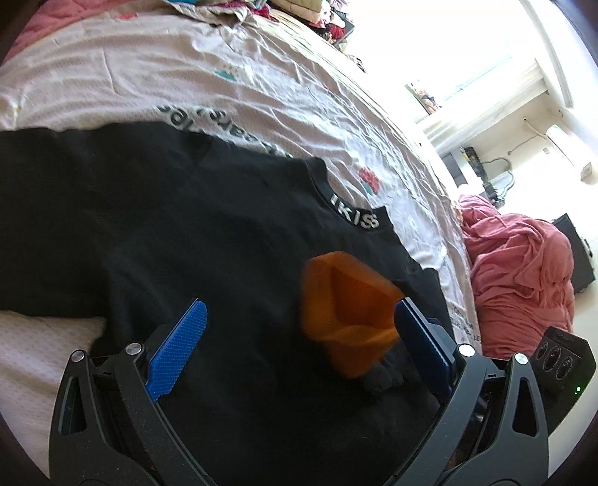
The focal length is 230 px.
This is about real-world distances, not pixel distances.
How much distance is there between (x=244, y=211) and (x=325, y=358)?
13.0 cm

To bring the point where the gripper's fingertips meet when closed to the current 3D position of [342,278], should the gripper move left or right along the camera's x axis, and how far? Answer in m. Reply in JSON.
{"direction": "right", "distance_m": 0.027}

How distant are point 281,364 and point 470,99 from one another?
10.577 ft

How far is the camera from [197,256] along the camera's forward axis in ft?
0.44

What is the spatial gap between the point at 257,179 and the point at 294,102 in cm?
22.8

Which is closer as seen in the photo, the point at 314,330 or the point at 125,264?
the point at 125,264

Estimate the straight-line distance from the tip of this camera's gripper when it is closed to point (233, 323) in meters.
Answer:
0.04

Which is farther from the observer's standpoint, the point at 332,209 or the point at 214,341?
the point at 332,209

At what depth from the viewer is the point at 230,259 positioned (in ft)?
0.50

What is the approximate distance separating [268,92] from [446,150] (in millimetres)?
3089

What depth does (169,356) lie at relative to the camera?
0.07 metres

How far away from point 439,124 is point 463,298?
261.5cm

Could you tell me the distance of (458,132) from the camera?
217.5cm

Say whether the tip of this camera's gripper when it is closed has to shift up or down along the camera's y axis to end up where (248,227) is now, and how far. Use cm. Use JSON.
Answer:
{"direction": "up", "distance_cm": 4.3}

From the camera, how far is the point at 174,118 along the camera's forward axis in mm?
173

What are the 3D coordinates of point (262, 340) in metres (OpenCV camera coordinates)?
(-0.024, 0.067, 0.141)

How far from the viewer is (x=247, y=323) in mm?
140

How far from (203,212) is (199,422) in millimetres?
132

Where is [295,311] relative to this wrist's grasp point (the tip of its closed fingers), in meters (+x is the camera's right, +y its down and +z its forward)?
(-0.002, 0.021, 0.039)

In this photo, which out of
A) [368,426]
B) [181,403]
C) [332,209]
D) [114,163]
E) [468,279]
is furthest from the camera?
[468,279]

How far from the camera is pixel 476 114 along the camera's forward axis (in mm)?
1881

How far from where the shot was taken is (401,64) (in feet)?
6.20

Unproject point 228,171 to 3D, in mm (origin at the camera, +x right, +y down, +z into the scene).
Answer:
(-58, -56, 180)

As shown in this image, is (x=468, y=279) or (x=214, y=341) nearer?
(x=214, y=341)

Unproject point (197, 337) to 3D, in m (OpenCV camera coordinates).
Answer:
(-0.049, 0.048, 0.096)

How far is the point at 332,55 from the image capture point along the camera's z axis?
2.981ft

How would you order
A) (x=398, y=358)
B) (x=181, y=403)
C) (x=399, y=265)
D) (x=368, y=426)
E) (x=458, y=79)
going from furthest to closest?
(x=458, y=79), (x=399, y=265), (x=398, y=358), (x=368, y=426), (x=181, y=403)
